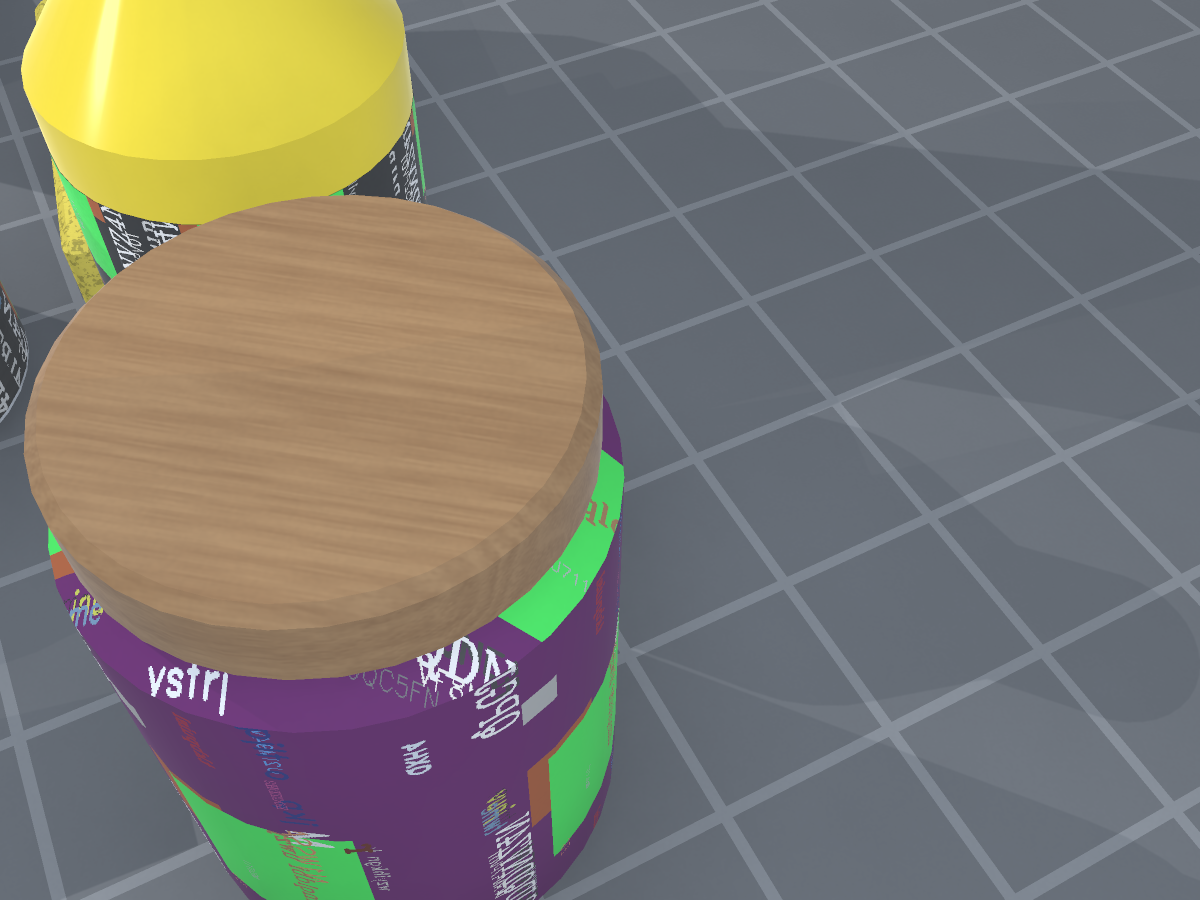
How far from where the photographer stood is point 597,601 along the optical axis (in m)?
0.165

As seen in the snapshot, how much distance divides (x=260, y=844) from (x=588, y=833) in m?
0.064

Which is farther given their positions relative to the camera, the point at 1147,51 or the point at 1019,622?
the point at 1147,51

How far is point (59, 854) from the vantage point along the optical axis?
0.744ft

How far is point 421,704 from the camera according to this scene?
14.7 cm

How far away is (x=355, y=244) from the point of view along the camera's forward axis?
0.168 meters

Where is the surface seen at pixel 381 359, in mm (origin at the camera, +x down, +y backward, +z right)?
(-11, -155, -27)

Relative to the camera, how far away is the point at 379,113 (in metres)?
0.217

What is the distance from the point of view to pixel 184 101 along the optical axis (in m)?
0.199

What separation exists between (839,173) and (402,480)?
0.775 feet

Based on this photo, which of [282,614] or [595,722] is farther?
[595,722]

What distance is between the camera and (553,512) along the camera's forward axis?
0.144m

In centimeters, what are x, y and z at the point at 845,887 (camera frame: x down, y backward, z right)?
(7.8, -22.4, 4.4)

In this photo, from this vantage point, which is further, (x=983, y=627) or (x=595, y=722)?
(x=983, y=627)

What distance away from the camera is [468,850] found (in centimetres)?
18.4

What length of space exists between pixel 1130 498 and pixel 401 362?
7.46 inches

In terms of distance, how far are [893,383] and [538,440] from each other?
171 millimetres

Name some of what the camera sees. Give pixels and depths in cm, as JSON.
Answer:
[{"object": "jar", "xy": [347, 543], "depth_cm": 13.8}]
